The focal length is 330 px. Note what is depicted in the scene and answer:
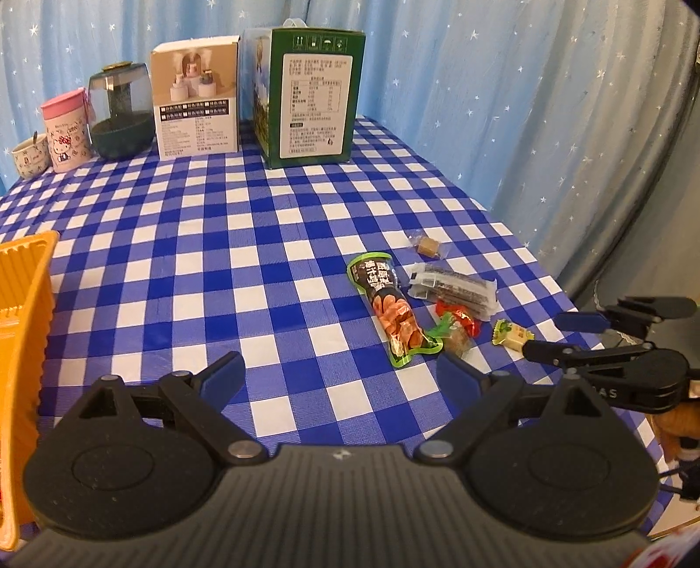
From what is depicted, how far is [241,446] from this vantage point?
0.06 m

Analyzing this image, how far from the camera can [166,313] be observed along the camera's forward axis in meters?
0.26

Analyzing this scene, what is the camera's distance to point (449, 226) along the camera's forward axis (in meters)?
0.40

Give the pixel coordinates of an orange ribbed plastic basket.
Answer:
[22,306]

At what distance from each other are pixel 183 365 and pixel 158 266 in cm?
12.0

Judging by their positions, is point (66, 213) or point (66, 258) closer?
point (66, 258)

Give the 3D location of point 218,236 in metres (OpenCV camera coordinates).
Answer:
(-0.131, -0.043, 0.333)

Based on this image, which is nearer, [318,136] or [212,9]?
[318,136]

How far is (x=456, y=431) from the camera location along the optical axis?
65mm

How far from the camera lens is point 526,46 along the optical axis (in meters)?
0.60

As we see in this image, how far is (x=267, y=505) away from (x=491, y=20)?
2.967 feet

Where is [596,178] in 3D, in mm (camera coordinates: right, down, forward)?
(817, -315, 775)

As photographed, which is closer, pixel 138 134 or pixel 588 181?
pixel 138 134

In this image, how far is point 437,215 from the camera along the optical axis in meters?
0.41

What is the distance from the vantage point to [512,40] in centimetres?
58.8

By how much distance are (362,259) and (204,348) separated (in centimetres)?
16.4

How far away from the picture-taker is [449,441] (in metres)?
0.06

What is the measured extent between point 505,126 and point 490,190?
0.750 ft
